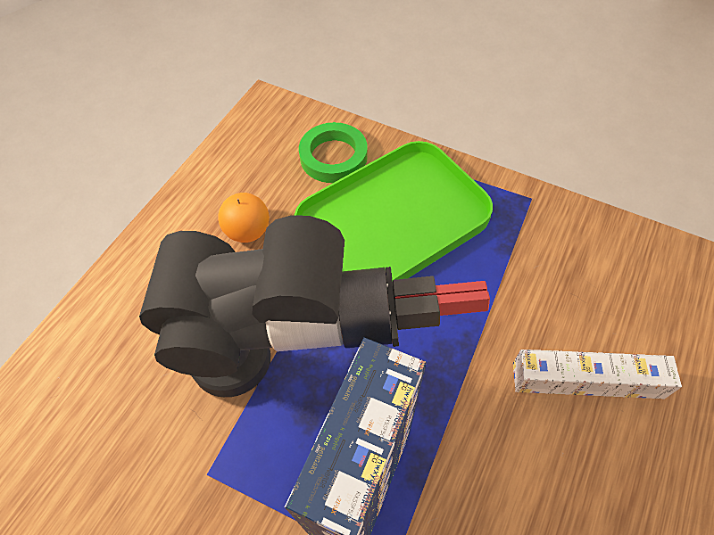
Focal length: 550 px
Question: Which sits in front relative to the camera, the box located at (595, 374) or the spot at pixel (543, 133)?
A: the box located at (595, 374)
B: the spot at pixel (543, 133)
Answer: A: the box located at (595, 374)

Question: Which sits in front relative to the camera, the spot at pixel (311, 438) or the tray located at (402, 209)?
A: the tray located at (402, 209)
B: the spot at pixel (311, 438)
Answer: B: the spot at pixel (311, 438)

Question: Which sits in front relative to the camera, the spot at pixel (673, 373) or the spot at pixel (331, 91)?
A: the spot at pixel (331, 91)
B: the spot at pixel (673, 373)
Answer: B: the spot at pixel (673, 373)

